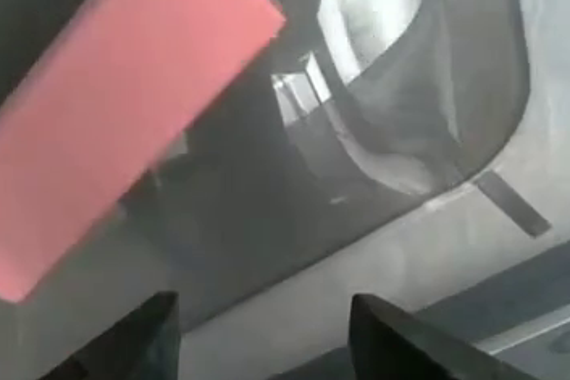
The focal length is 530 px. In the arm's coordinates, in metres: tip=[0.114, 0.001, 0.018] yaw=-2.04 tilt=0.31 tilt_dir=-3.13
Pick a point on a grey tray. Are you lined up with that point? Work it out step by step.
Grey tray: at (344, 236)
Spot straight below the gripper: (244, 231)
Gap right in the image ~ 0.028 m
Gap up in the image ~ -0.006 m
Image right, in the arm's axes = (cos(yaw), sin(yaw)) = (cos(-2.04), sin(-2.04)) = (-0.452, -0.892)
Image up, in the arm's axes = (-sin(yaw), cos(yaw)) = (0.892, -0.452)
Move = gap right * image right + gap up * image up = 0.028 * (-0.452, -0.892) + (-0.006) * (0.892, -0.452) = (-0.018, -0.022) m
Goal = tip + move = (0.114, 0.001) + (-0.018, -0.022) = (0.096, -0.021) m
Length of the move = sqrt((-0.018)**2 + (-0.022)**2) = 0.028 m
Lined up (within 0.02 m)? 0.028 >= 0.02, so no
